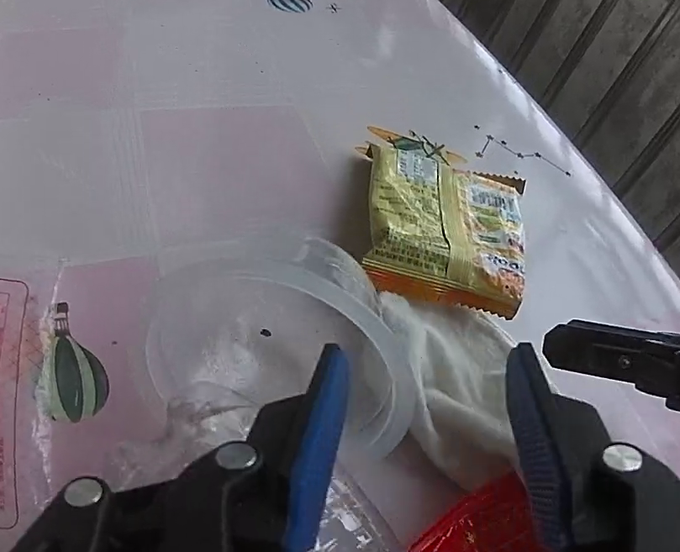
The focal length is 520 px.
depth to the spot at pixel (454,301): 22.3 cm
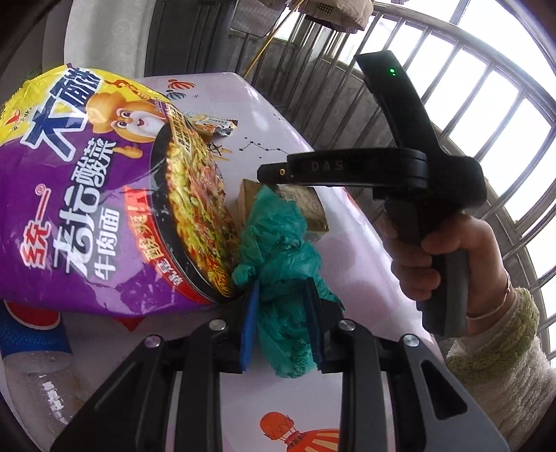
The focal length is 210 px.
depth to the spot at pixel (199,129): 18.9 cm
